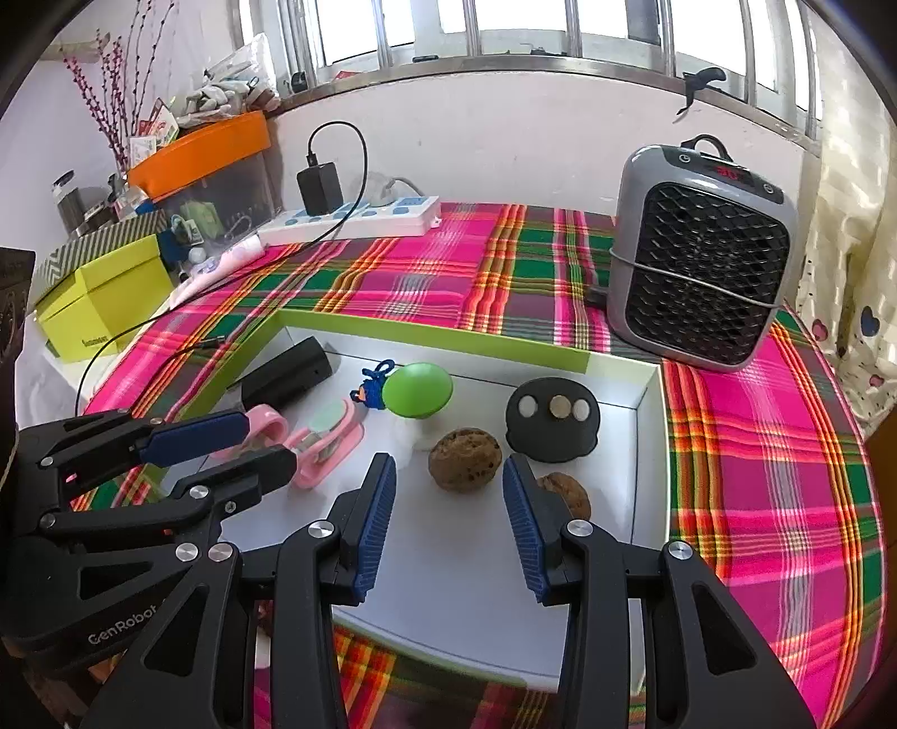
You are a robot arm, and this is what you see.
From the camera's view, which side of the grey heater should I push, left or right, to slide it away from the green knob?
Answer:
left
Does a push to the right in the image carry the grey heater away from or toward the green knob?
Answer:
away from
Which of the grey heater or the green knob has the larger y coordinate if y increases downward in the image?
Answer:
the green knob
